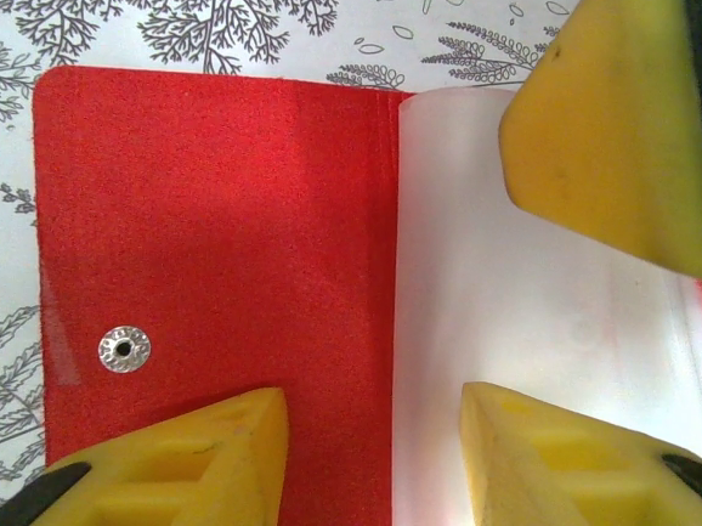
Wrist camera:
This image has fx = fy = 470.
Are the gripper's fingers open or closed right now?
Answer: The gripper is open, with a clear gap between its two yellow fingers.
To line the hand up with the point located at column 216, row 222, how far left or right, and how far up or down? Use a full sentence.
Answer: In the wrist camera view, aligning the jaws with the point located at column 216, row 222 takes a move of 0.032 m left and 0.032 m up.
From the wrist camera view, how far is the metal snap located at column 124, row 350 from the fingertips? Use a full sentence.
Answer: The separation between the fingertips and the metal snap located at column 124, row 350 measures 0.050 m.
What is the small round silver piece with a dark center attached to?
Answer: The red fabric-like panel
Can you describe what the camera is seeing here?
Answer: A red, fabric-like item with rounded corners lies open beside a whitish panel, on a white surface printed with dark plant drawings. Two yellow gripper fingers reach in from the bottom edge, and another yellow-orange object fills the upper right.
